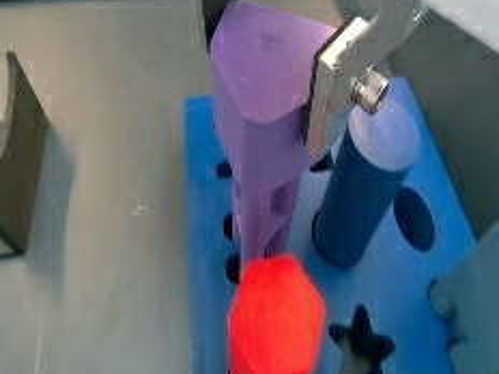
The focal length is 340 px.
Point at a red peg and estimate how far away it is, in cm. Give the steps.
Location: (272, 325)
Edges: (229, 336), (321, 336)
Apparent size = 321 - 229 = 92 px
Real size ≈ 3.8 cm
Depth = focal length · real size / apparent size = 340 · 3.8 / 92 = 14.0 cm
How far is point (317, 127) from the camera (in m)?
0.124
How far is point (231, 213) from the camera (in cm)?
27.1
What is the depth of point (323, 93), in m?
0.112
